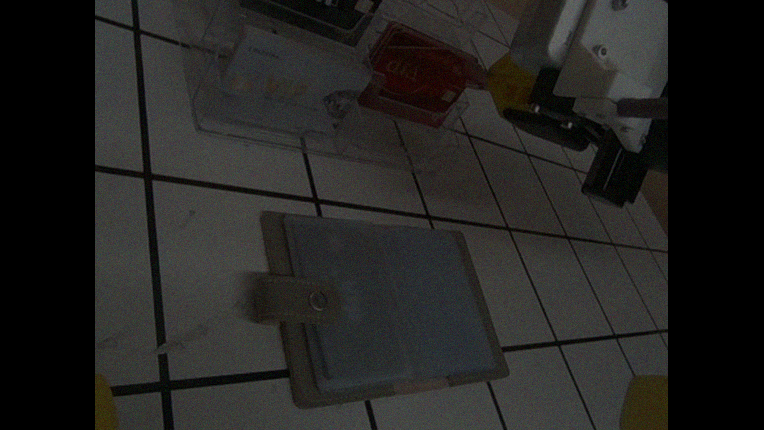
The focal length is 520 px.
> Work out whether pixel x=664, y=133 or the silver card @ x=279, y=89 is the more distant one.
The silver card @ x=279, y=89
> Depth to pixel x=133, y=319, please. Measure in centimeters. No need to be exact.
Approx. 20 cm
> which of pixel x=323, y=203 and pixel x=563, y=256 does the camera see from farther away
Pixel x=563, y=256
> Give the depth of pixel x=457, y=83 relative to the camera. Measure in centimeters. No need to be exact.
Approx. 36 cm
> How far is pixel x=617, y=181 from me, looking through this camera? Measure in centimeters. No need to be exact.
Approx. 26 cm
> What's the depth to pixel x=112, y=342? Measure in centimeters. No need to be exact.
Approx. 20 cm
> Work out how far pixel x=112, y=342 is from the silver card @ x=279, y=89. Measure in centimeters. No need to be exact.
Approx. 16 cm
